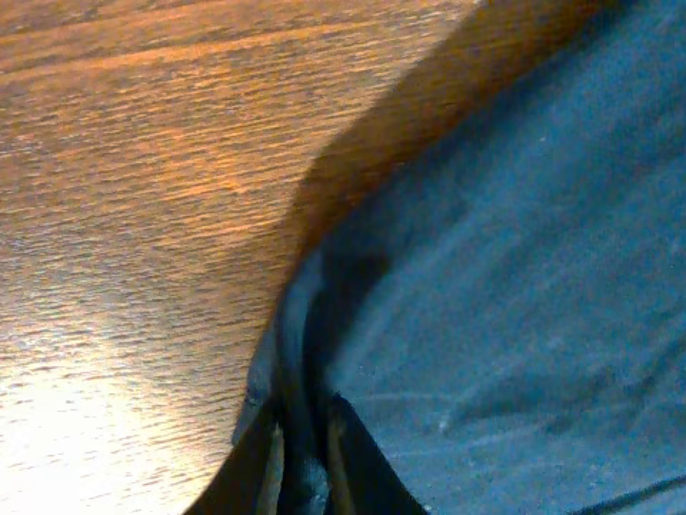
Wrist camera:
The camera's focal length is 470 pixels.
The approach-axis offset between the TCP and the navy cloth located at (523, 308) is 15 millimeters.
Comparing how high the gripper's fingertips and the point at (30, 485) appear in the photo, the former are higher.
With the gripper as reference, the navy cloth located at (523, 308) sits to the right.
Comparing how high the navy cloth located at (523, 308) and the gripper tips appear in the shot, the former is higher.
